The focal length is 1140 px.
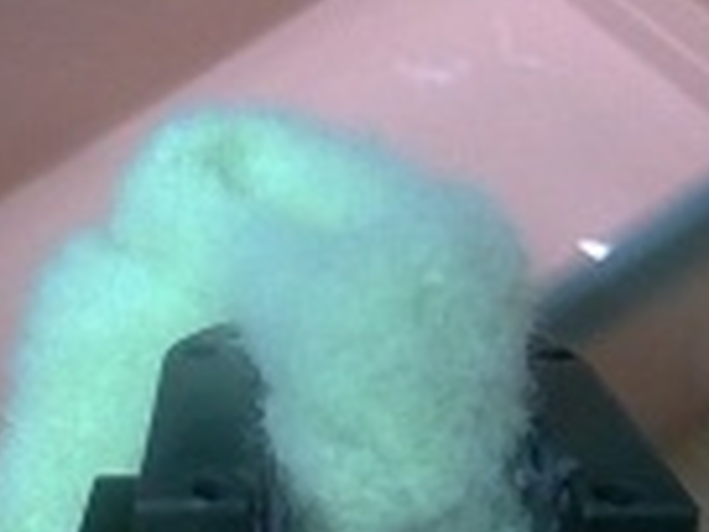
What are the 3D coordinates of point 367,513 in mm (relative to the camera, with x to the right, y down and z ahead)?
(1, 17, 79)

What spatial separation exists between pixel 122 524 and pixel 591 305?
108 millimetres

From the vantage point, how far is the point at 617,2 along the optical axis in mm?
318

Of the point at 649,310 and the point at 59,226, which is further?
the point at 59,226

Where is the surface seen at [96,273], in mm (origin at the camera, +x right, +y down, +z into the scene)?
(-22, 1, 96)

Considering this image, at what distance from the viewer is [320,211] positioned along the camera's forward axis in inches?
3.71

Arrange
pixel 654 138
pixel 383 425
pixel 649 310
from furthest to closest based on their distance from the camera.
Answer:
pixel 654 138
pixel 649 310
pixel 383 425

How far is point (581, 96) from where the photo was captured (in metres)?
0.303

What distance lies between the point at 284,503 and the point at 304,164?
0.030 metres

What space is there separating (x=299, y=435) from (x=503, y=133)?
22.9cm

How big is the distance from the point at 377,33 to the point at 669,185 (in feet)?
0.325

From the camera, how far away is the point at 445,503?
8.1cm

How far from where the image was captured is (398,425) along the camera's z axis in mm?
82

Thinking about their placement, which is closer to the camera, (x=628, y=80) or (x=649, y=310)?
(x=649, y=310)

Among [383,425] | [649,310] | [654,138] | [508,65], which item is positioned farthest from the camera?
[508,65]

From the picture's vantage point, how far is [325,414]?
0.083 meters

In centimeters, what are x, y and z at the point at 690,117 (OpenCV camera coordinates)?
(8.2, -3.6, 29.1)

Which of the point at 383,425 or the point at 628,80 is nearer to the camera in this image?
the point at 383,425

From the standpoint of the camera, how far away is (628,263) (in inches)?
6.72

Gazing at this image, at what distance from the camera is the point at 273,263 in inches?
3.59

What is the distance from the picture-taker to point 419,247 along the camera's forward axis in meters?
0.089

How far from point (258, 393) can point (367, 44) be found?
25.7 centimetres

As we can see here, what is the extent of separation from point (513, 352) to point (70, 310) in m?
0.037
